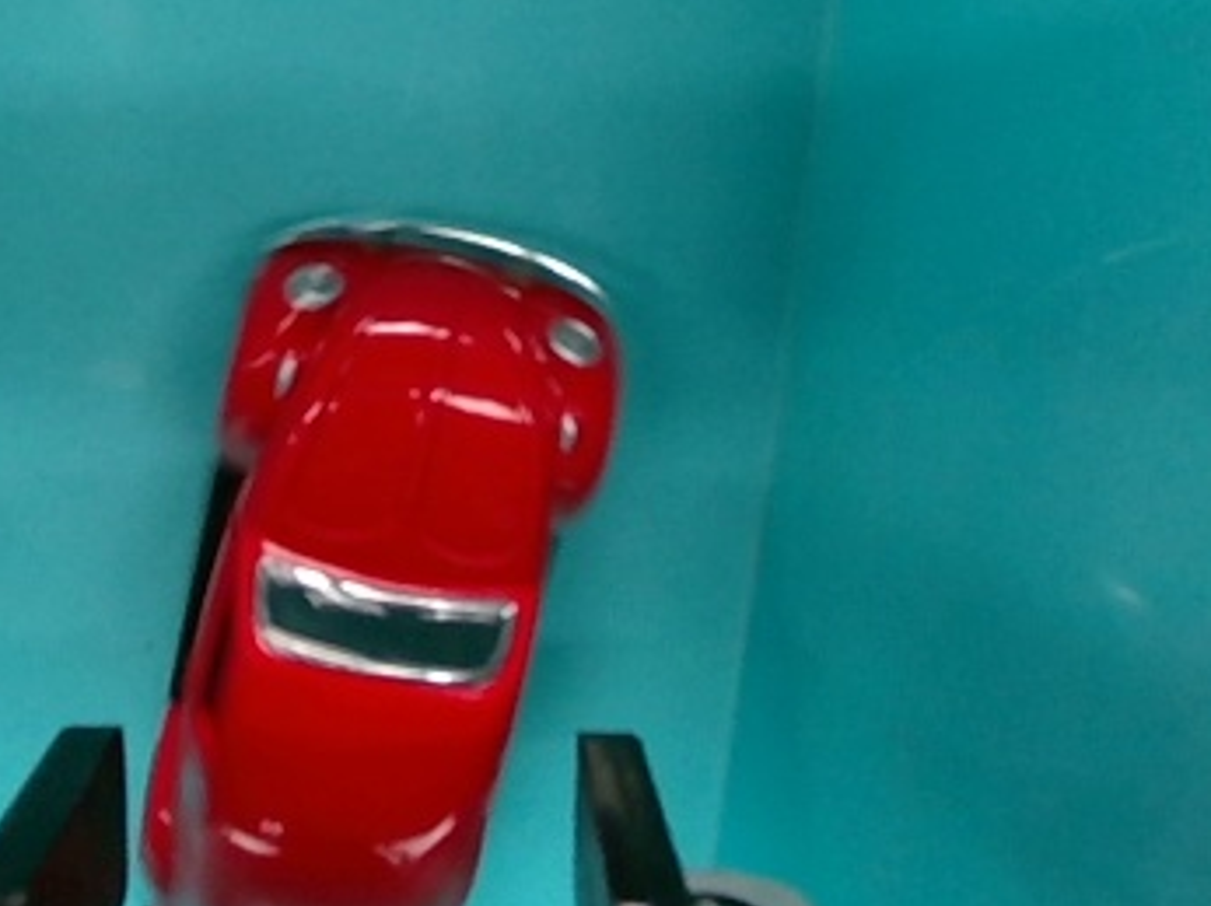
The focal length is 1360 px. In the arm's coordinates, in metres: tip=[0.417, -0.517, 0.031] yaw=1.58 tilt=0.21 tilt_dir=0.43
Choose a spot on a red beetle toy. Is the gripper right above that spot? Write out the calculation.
Red beetle toy: at (418, 411)
Going straight down, the gripper lands at: (357, 802)
Offset right in the picture ~ 0.008 m
Offset up in the picture ~ 0.049 m
Picture right, in the arm's axes = (cos(yaw), sin(yaw)) = (cos(1.58), sin(1.58)) = (-0.009, 1.000)
Picture up, in the arm's axes = (-sin(yaw), cos(yaw)) = (-1.000, -0.009)
Move = offset right * picture right + offset up * picture up = 0.008 * (-0.009, 1.000) + 0.049 * (-1.000, -0.009) = (-0.049, 0.008) m
Target = tip + move = (0.417, -0.517) + (-0.049, 0.008) = (0.368, -0.509) m
Length of the move = sqrt((-0.049)**2 + 0.008**2) = 0.050 m
Lined up (within 0.02 m)? 0.050 >= 0.02, so no
